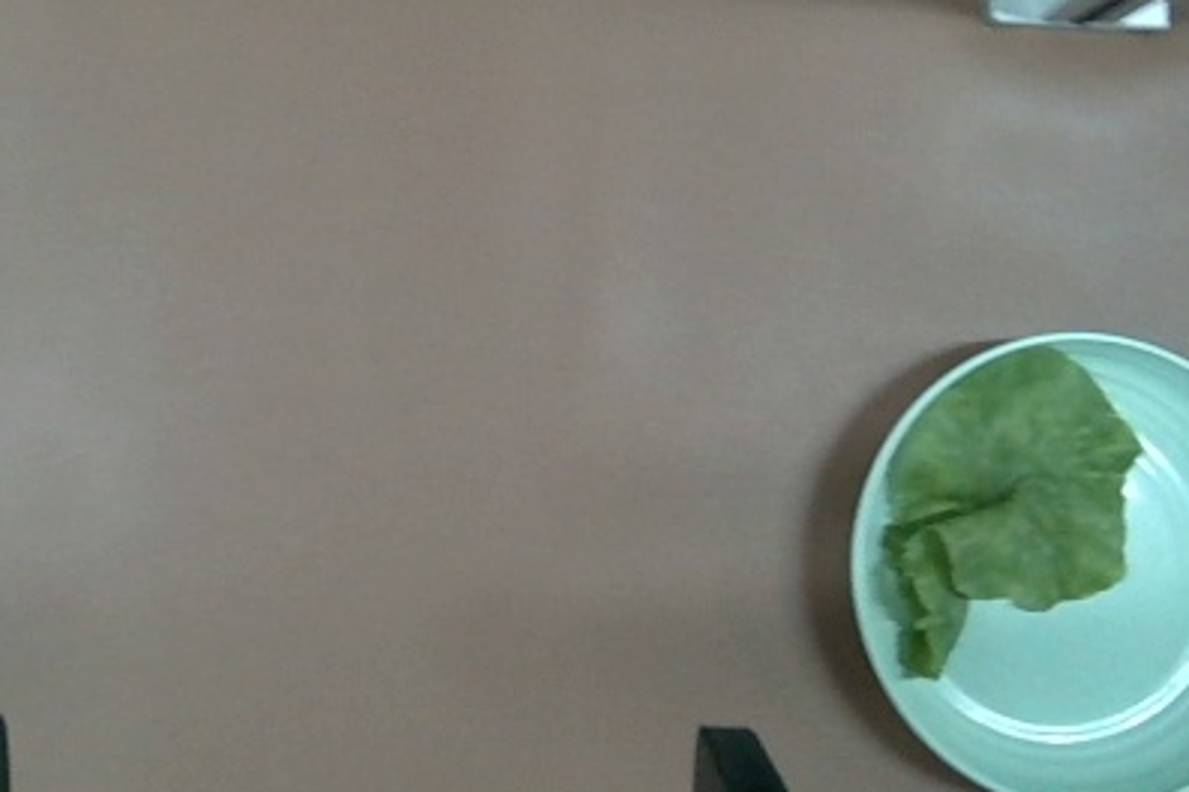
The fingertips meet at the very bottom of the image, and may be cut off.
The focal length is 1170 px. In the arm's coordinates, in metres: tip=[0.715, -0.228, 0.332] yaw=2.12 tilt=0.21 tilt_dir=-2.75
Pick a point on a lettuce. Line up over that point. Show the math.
Lettuce: pixel (1007, 472)
Going straight down, the gripper lands at: (380, 581)
Error right in the picture ≈ 0.267 m
Error up in the picture ≈ 0.041 m
Picture right, in the arm's axes = (cos(yaw), sin(yaw)) = (cos(2.12), sin(2.12)) = (-0.522, 0.853)
Picture up, in the arm's axes = (-sin(yaw), cos(yaw)) = (-0.853, -0.522)
Move = error right * picture right + error up * picture up = 0.267 * (-0.522, 0.853) + 0.041 * (-0.853, -0.522) = (-0.174, 0.206) m
New position = tip + move = (0.715, -0.228) + (-0.174, 0.206) = (0.541, -0.022) m
Distance to move = sqrt((-0.174)^2 + 0.206^2) = 0.270 m
Lined up before the move (within 0.02 m)? 0.270 >= 0.02, so no
